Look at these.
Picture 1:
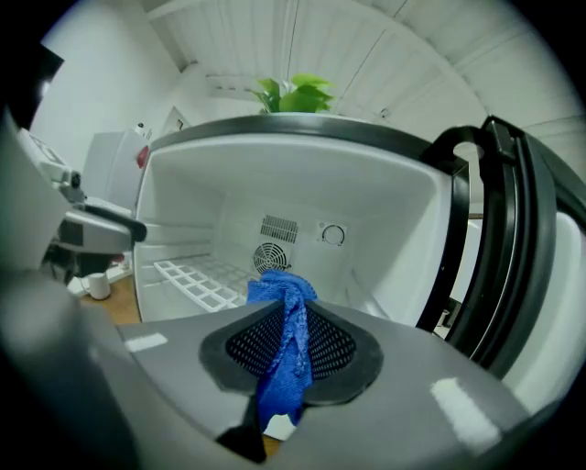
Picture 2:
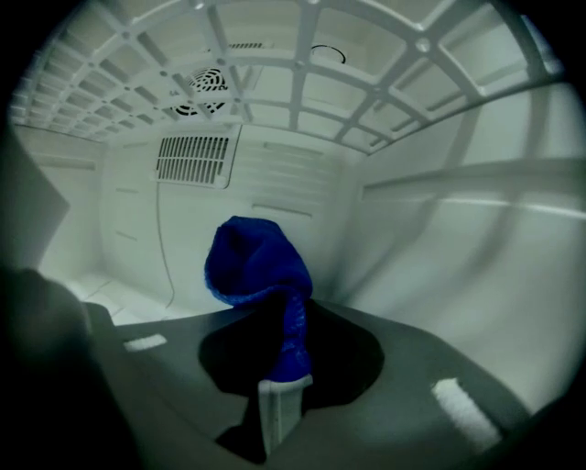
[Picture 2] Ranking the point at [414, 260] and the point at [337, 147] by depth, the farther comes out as the point at [337, 147].
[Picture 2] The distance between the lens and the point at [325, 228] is 13 centimetres.
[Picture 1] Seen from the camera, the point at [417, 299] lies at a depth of 7 centimetres.
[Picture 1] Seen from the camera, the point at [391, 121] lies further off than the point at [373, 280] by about 128 centimetres.
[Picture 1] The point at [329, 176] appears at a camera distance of 11 centimetres.
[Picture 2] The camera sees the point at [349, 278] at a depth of 11 centimetres.
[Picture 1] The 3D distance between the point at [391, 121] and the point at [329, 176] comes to 242 centimetres.
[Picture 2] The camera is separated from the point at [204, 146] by 11 centimetres.
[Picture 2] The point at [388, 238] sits 7 centimetres from the camera.
